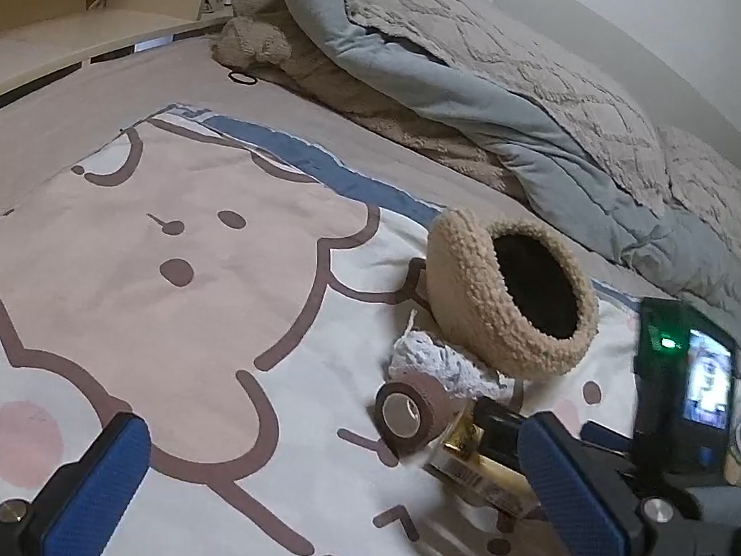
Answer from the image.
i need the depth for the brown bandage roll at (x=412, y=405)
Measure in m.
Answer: around 0.255 m
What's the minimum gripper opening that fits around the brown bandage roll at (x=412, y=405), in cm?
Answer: around 4.9 cm
